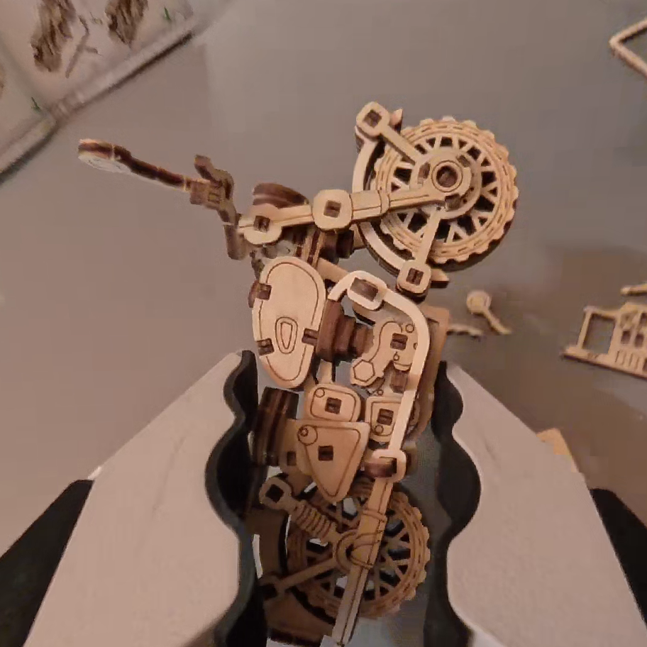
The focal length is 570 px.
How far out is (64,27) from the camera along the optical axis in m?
0.299

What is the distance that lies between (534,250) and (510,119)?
0.240ft

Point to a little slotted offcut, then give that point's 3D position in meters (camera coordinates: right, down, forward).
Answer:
(625, 341), at (0.108, 0.007, 0.199)

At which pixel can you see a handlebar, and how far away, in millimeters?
[146,172], 122 millimeters

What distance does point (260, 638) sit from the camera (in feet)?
0.248

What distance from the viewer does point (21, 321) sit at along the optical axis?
0.245 metres

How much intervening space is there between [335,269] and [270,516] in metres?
0.057

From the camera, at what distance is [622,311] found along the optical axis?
205 millimetres

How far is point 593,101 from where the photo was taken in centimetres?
26.8

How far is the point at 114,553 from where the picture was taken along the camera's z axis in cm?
7.7

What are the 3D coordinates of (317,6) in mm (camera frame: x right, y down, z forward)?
(-2, -160, 332)

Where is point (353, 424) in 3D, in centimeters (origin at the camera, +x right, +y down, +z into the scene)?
(0.7, 2.2, 12.0)

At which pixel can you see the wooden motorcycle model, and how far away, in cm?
(341, 389), 12.5 cm

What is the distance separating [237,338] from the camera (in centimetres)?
22.5

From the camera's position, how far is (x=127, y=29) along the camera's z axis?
0.313 meters

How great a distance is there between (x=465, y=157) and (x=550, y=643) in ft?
0.342
